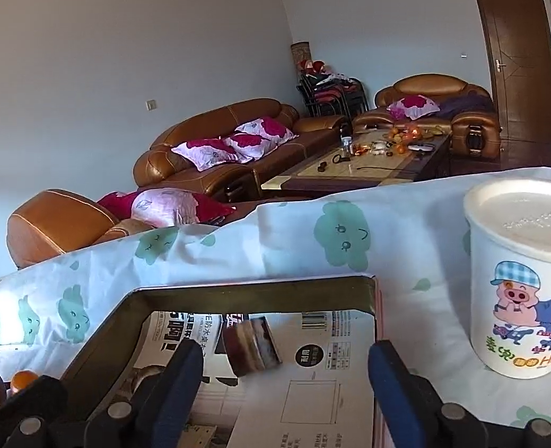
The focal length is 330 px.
which of point [239, 8] and point [332, 286] does the camera see from farther away

Point [239, 8].

how far away is point [154, 165] from the camera in this shot
No need to be exact.

Approximately 2.5m.

For the log: distance between point [325, 414] and point [239, 8]? No need to be exact.

Approximately 4.3m.

What's the depth to point [132, 166]? No need to be exact.

Approximately 2.6m.

If I'm looking through this camera, how far away is point [5, 277]? No need to be exact.

Approximately 0.4m.

Can you see whether point [379, 15] or point [325, 414] is farther from the camera?

Point [379, 15].

